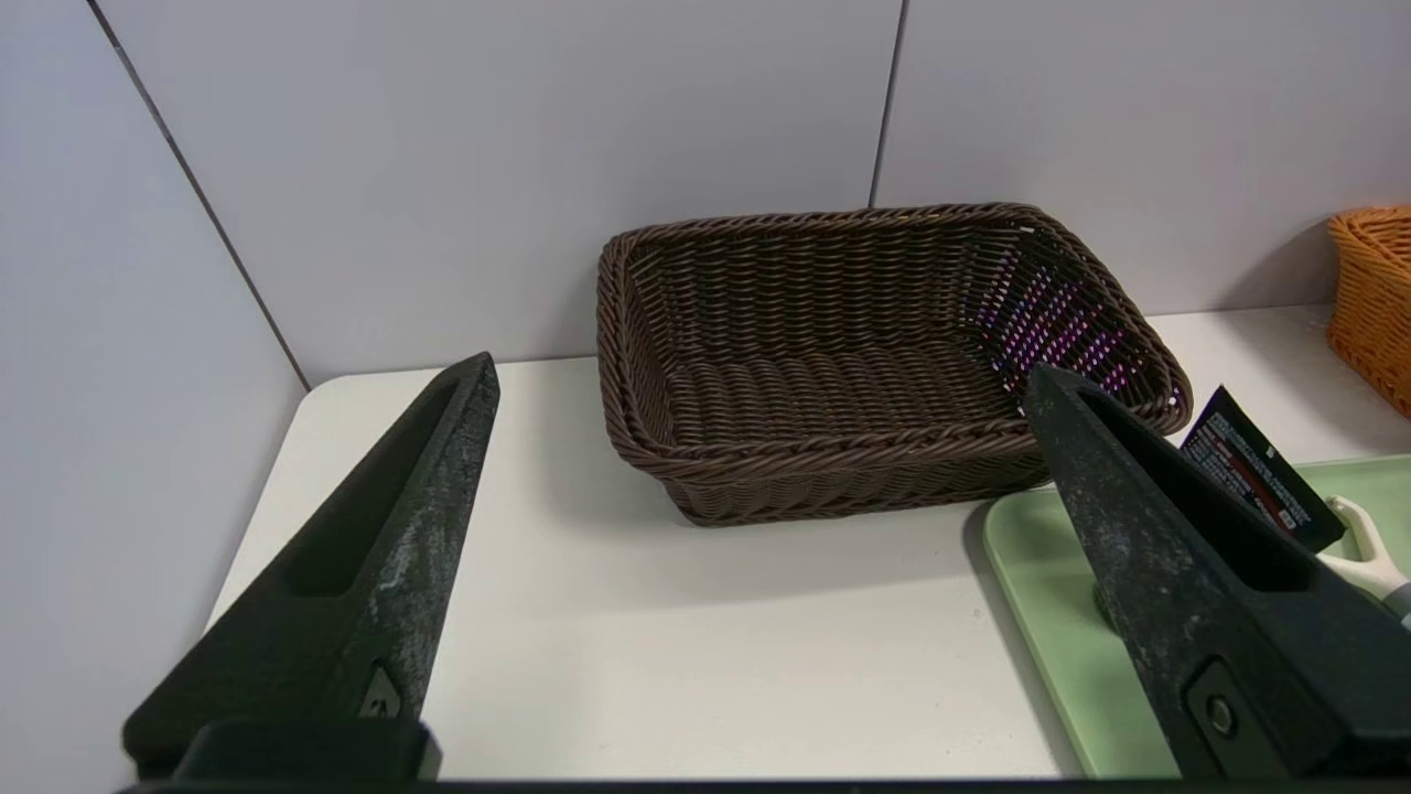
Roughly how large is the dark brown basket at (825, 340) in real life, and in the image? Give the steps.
Real size ≈ 29.4 cm
Edges: (601, 380), (1157, 338)
Apparent size = √((1157 - 601)² + (380 - 338)²) = 558 px
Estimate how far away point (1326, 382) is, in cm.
49.9
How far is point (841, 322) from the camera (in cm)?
49.8
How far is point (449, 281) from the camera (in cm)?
47.0
